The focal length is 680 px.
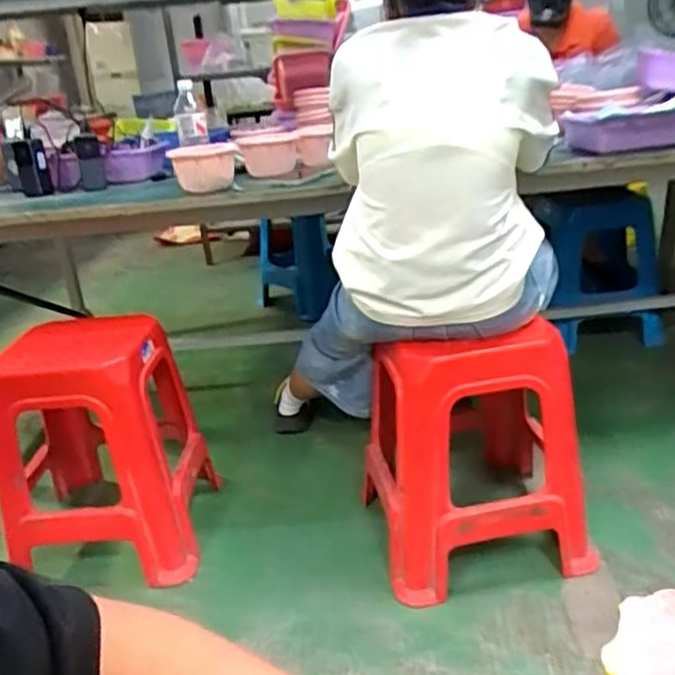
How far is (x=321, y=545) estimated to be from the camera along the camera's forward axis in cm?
141.7

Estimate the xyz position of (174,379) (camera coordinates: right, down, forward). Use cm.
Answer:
(-36.9, 9.4, 153.0)

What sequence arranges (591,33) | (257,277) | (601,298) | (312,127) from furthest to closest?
(257,277) > (591,33) > (601,298) > (312,127)

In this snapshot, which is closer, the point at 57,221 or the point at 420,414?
the point at 420,414

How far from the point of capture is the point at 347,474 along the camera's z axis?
170.6 centimetres

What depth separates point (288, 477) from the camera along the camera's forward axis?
5.734 feet

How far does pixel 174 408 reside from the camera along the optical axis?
62.55 inches

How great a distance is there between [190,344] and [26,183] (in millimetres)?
831

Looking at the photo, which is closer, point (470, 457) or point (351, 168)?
point (351, 168)

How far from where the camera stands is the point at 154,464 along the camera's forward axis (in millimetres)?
1338

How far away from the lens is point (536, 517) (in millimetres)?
1235

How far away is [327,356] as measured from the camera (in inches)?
58.38

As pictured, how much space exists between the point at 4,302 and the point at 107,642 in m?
1.920

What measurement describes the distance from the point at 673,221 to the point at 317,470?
1622 millimetres

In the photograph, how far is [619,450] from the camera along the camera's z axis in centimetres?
171.1

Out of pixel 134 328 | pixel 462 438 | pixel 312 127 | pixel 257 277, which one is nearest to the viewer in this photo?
pixel 134 328

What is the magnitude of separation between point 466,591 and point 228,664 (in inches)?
42.52

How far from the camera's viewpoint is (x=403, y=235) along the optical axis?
1071 millimetres

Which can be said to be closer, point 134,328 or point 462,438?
point 134,328

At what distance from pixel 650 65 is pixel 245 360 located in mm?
1421

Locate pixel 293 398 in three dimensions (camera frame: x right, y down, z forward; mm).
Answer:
(-117, 164, 1822)

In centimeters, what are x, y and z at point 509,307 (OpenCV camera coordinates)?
(29.0, -5.1, 114.0)

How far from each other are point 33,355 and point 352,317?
0.617 meters
